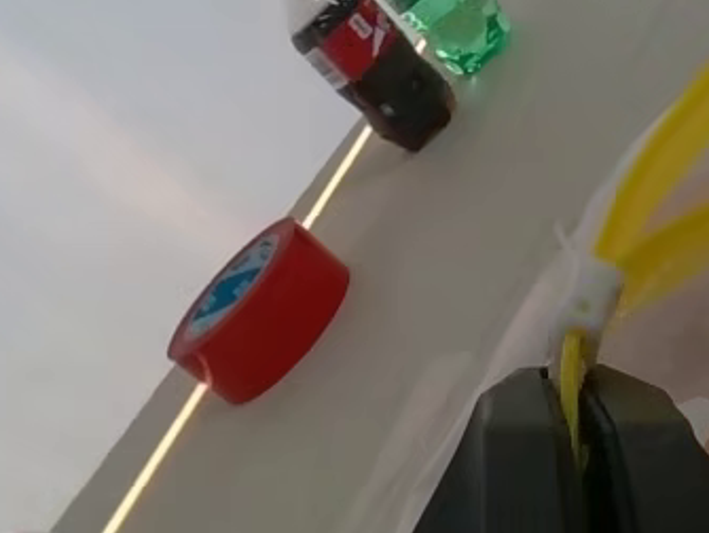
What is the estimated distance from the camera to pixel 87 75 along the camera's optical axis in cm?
85.7

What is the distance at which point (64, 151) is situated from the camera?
84.7cm

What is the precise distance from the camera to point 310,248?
0.502m

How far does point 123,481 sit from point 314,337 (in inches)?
7.18

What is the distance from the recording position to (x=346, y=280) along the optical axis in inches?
20.00

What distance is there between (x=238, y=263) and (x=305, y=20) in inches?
6.76

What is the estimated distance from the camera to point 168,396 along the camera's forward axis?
640 mm

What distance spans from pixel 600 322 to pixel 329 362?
1.188 feet

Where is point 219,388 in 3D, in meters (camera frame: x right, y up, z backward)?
(-0.077, -0.071, -0.501)

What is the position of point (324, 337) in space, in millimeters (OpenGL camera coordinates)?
(-16, -40, -479)

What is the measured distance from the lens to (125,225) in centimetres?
87.2

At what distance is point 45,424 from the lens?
82.3cm

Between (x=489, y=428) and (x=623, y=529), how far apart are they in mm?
16

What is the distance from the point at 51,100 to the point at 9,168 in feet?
0.246

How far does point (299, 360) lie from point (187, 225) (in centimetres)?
44.7

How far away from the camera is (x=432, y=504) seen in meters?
0.072

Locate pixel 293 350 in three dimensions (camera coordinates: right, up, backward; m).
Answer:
(-0.033, -0.047, -0.483)

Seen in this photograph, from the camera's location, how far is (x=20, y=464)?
811mm
